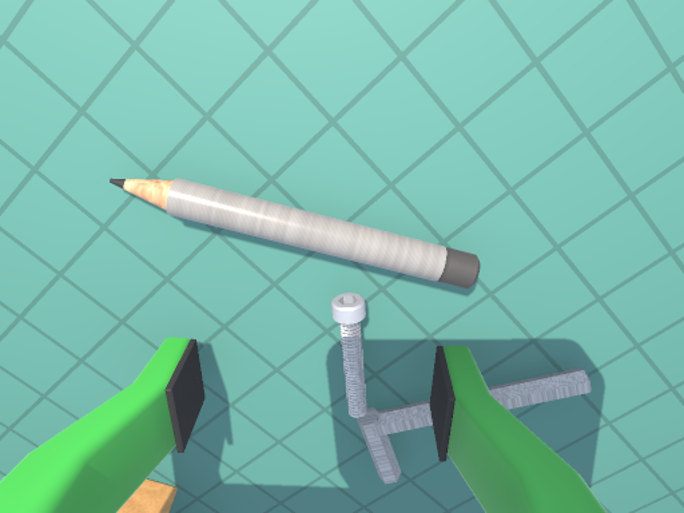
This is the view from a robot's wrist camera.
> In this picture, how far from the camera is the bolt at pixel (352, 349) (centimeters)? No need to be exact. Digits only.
14
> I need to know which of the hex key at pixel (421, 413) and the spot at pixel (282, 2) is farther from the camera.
hex key at pixel (421, 413)
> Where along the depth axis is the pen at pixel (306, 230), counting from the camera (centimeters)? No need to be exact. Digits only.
12
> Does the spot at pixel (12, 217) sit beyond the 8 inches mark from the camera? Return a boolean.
False
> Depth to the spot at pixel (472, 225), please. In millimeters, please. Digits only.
129
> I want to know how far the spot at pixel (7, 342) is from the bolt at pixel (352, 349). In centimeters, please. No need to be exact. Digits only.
11
